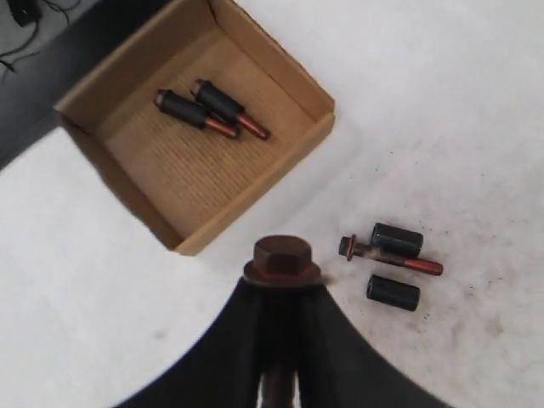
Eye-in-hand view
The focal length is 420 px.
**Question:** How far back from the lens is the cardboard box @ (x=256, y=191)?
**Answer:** 13.6 in, roughly.

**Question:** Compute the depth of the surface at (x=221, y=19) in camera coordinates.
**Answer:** Depth: 15.4 in.

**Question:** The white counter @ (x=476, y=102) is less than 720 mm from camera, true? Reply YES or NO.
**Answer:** YES

